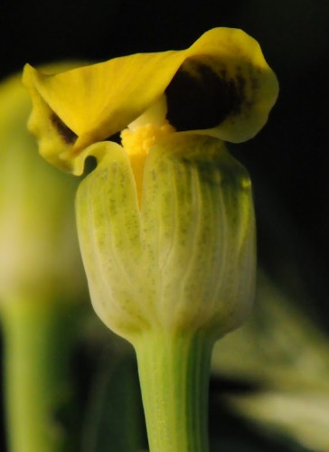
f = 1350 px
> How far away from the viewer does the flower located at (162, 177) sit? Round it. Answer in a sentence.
That's 11 cm.
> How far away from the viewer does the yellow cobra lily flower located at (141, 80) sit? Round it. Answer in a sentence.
That's 11 cm.
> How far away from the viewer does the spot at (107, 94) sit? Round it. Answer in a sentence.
That's 11 cm.
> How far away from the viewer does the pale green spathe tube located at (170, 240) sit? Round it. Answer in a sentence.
That's 11 cm.
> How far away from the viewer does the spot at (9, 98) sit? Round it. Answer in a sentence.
That's 15 cm.
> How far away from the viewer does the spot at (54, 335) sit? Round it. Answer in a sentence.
That's 15 cm.
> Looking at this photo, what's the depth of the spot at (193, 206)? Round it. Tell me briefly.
Close to 11 cm.
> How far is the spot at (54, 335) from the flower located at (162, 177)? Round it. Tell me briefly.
About 4 cm.
